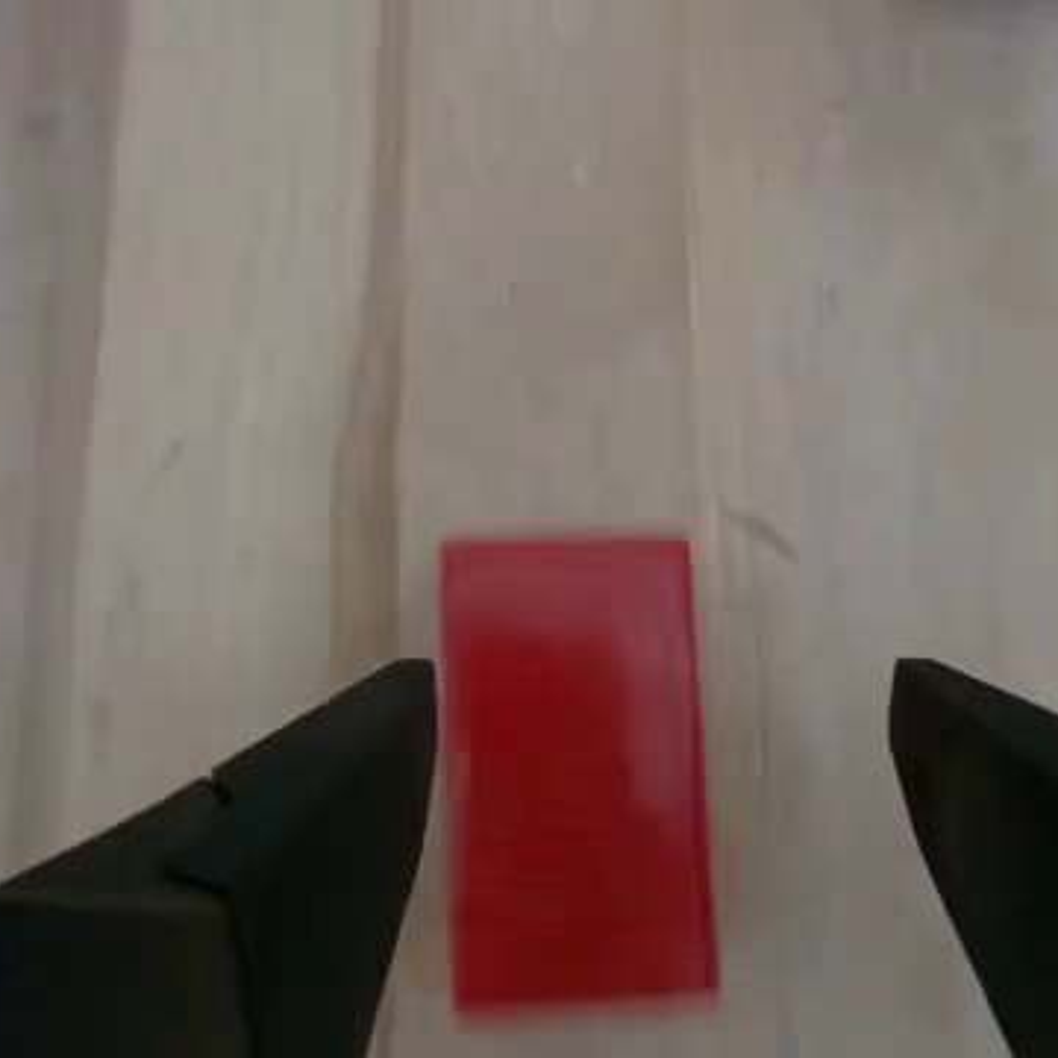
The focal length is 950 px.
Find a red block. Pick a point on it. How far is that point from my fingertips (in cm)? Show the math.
Where the fingertips would meet: at (660, 695), depth ~ 10.9 cm
Red block: at (571, 771), depth ~ 12.0 cm
Forward = object depth - fingertip depth = 12.0 - 10.9 = 1.1 cm
Right of the fingertips ~ -1.0 cm
Down from the fingertips ~ 1.2 cm
Total distance = sqrt(forward**2 + right**2 + down**2) = sqrt(1.1**2 + (-1.0)**2 + 1.2**2) = 1.9 cm
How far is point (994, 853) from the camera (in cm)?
8.5
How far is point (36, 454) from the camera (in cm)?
13.9
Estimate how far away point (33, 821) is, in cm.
12.9
